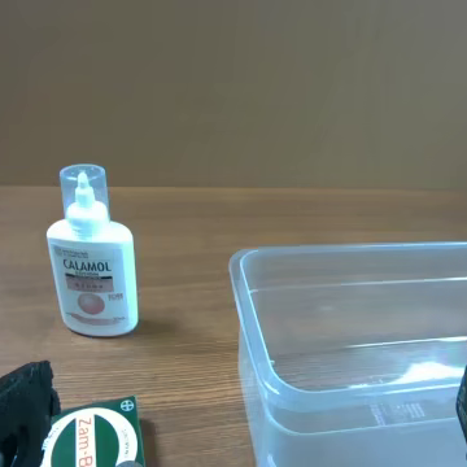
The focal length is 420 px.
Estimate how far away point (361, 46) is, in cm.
56.6
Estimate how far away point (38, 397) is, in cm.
8.9
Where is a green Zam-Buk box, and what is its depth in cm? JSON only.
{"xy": [95, 436], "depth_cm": 23.7}
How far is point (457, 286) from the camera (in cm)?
35.0
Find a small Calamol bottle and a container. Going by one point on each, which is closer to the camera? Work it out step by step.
Small Calamol bottle: at (90, 240), depth ≈ 29.4 cm
Container: at (371, 318), depth ≈ 34.8 cm
Compare the depths: 29.4 < 34.8
Closer to the camera: small Calamol bottle
